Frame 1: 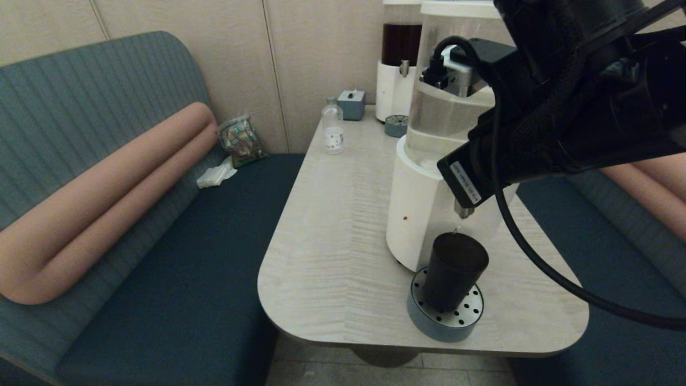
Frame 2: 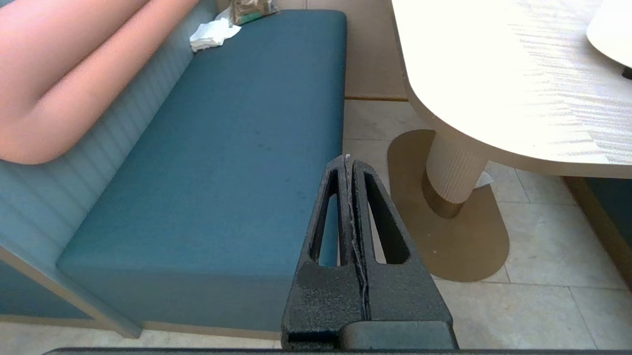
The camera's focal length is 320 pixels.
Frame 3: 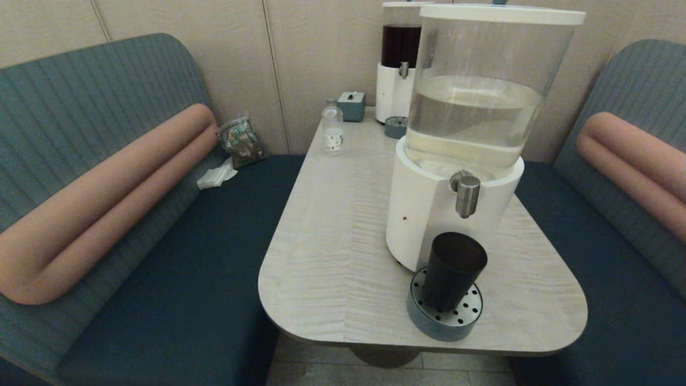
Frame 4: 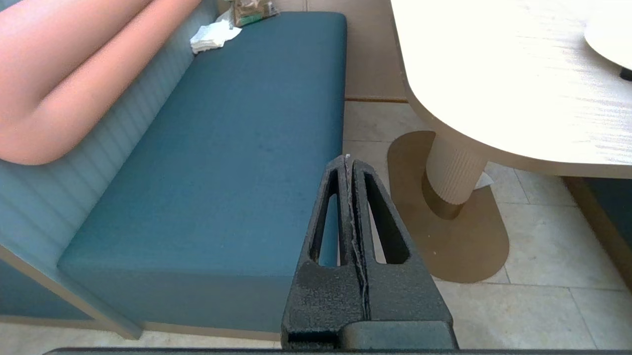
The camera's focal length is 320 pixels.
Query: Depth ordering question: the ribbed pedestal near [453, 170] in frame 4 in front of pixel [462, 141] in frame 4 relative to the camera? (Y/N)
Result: N
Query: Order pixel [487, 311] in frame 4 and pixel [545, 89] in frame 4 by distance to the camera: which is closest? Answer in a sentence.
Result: The nearer to the camera, of pixel [487, 311] in frame 4 and pixel [545, 89] in frame 4, is pixel [545, 89] in frame 4.
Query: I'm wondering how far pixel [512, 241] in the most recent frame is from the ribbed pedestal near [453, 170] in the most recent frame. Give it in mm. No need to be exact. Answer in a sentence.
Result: The direct distance between the ribbed pedestal near [453, 170] in the most recent frame and pixel [512, 241] in the most recent frame works out to 420 millimeters.
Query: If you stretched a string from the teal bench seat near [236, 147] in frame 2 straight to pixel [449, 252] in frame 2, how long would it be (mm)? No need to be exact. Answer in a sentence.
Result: The teal bench seat near [236, 147] in frame 2 and pixel [449, 252] in frame 2 are 835 millimeters apart.
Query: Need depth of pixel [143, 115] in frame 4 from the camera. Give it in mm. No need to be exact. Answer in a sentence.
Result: By my estimate, pixel [143, 115] in frame 4 is 855 millimeters from the camera.
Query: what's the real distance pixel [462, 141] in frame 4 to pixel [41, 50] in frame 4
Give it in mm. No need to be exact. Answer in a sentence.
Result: The vector from pixel [462, 141] in frame 4 to pixel [41, 50] in frame 4 has a length of 640 millimeters.
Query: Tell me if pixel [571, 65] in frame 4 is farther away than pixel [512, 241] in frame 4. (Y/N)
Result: N
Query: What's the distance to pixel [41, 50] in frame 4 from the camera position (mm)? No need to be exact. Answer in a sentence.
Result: Pixel [41, 50] in frame 4 appears at a camera distance of 521 millimeters.
